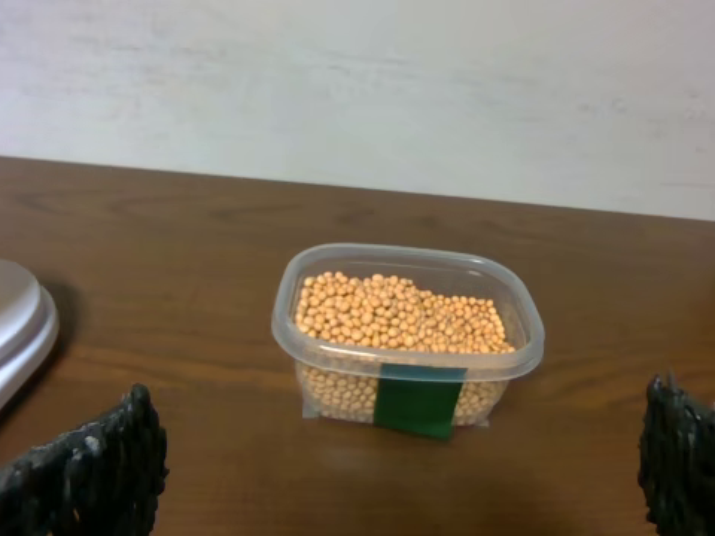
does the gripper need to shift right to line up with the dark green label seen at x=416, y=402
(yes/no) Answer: Yes.
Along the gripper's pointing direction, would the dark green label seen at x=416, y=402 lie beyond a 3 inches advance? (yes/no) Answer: Yes.
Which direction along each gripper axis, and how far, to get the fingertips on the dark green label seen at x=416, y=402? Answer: Right: 0.5 inches / down: 4.5 inches / forward: 5.7 inches.
